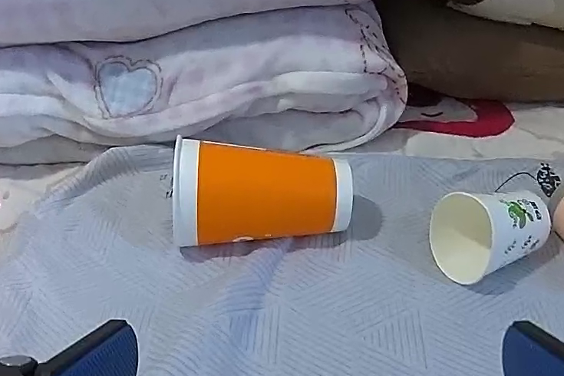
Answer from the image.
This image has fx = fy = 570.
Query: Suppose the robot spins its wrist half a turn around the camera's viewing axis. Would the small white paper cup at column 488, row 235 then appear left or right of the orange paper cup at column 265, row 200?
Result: Left
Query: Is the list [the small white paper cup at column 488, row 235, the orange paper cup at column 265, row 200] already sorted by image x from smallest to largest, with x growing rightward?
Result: No
